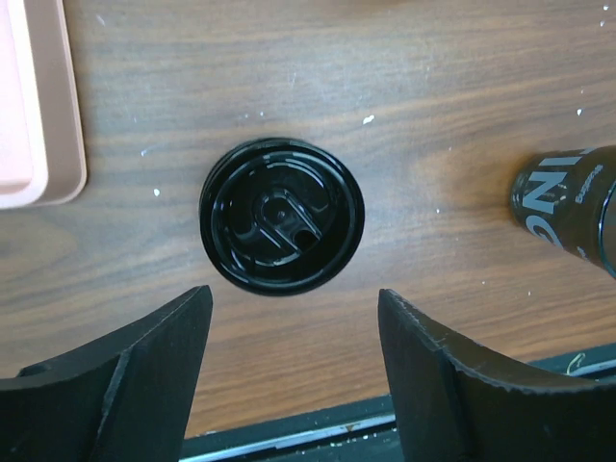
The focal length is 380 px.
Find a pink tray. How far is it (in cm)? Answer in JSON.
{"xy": [41, 139], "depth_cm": 19.1}
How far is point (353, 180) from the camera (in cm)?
20.9
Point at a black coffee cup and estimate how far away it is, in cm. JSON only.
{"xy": [563, 190], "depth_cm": 23.8}
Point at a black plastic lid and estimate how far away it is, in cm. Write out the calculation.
Pixel: (281, 209)
Edges: (200, 217), (364, 217)
Apparent span = 364 - 200 = 164 px
Real span: about 9.0 cm
Distance from the camera = focal length * real span / apparent span = 380 * 9.0 / 164 = 20.9 cm
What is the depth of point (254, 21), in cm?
23.1
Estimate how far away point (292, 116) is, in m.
0.250
